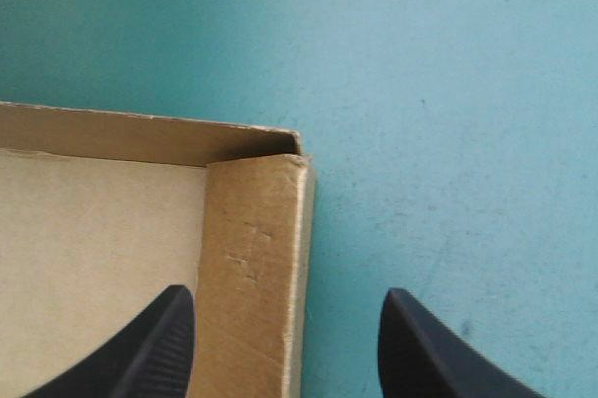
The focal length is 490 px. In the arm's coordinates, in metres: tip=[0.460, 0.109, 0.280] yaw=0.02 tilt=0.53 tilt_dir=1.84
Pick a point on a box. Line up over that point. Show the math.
Box: pixel (96, 208)
Spot straight below the gripper: (322, 288)
Offset right in the picture ≈ -0.152 m
Offset up in the picture ≈ 0.049 m
Picture right, in the arm's axes = (cos(yaw), sin(yaw)) = (cos(0.02), sin(0.02)) = (1.000, 0.020)
Picture up, in the arm's axes = (-sin(yaw), cos(yaw)) = (-0.020, 1.000)
Move = offset right · picture right + offset up · picture up = -0.152 · (1.000, 0.020) + 0.049 · (-0.020, 1.000) = (-0.153, 0.046) m
Goal = tip + move = (0.460, 0.109) + (-0.153, 0.046) = (0.307, 0.155) m
Length of the move = √((-0.153)² + 0.046²) = 0.160 m
Lined up before moving (within 0.02 m)? 0.160 ≥ 0.02, so no
